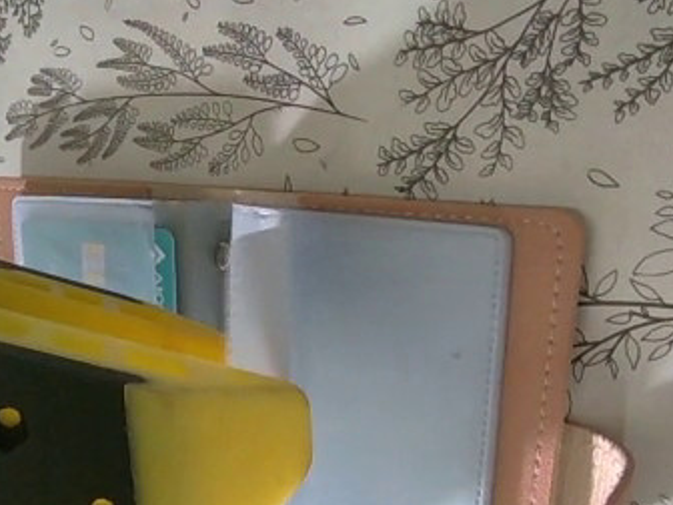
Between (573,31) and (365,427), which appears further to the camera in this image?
(365,427)

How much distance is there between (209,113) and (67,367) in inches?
4.05

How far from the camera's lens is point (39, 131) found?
0.696 feet

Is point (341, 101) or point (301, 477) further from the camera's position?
point (341, 101)

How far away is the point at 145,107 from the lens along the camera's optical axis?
7.63 inches

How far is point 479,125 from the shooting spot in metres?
0.16

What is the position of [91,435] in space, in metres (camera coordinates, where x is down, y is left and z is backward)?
(0.023, 0.031, -0.094)

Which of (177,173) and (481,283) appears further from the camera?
(177,173)

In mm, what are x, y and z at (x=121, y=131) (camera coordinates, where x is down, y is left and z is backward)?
(-31, 55, -199)

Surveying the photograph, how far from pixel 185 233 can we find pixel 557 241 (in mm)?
82

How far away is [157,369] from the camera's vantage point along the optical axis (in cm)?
10.6

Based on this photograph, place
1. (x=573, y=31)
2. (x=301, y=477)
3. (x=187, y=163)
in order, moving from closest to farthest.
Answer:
1. (x=301, y=477)
2. (x=573, y=31)
3. (x=187, y=163)

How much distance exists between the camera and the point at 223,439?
0.11 meters

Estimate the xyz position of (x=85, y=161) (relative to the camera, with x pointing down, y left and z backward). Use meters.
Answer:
(-0.024, 0.067, -0.205)

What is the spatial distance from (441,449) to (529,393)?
0.073 ft

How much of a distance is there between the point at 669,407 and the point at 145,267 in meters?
0.12

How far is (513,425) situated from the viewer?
0.520 ft

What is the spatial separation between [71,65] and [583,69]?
0.13 metres

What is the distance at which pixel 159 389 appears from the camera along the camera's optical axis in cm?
9.8

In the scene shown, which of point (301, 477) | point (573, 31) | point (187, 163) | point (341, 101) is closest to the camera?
point (301, 477)

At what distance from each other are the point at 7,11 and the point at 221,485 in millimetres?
164

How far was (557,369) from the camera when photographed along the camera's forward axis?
15.4cm

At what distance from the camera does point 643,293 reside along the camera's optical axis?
0.482 feet
